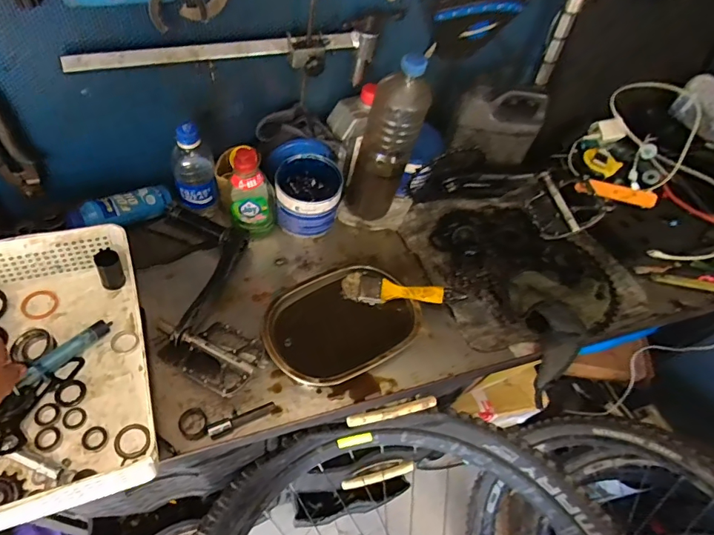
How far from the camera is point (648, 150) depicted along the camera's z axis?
2.776 feet

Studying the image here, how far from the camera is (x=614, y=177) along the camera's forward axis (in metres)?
0.815

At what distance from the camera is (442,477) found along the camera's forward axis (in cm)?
135.4

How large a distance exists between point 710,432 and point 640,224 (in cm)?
71.1

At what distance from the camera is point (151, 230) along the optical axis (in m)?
0.667

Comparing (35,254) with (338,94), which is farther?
(338,94)

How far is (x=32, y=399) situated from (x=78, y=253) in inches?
7.81

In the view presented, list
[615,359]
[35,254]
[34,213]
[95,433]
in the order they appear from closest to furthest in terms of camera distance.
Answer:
[95,433] → [35,254] → [34,213] → [615,359]

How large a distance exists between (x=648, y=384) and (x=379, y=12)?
42.16 inches

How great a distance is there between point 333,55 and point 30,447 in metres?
0.616

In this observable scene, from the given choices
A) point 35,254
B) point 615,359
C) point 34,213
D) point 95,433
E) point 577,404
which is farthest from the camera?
point 577,404

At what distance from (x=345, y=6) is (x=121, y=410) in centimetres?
56.8

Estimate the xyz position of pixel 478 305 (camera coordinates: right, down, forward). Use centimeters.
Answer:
(17.3, 5.6, 69.0)

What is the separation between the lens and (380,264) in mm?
743

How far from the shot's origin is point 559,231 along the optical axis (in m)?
0.795

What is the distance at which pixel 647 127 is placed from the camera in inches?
35.95

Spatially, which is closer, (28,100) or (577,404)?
(28,100)

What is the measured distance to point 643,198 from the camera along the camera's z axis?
0.766 metres

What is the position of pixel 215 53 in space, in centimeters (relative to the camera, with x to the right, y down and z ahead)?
(-17.9, -26.7, 55.1)

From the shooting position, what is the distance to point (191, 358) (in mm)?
555

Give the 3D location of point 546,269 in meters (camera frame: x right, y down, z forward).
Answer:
(0.292, 0.004, 0.761)

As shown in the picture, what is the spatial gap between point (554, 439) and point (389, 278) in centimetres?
72.9

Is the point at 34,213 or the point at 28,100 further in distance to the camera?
the point at 34,213
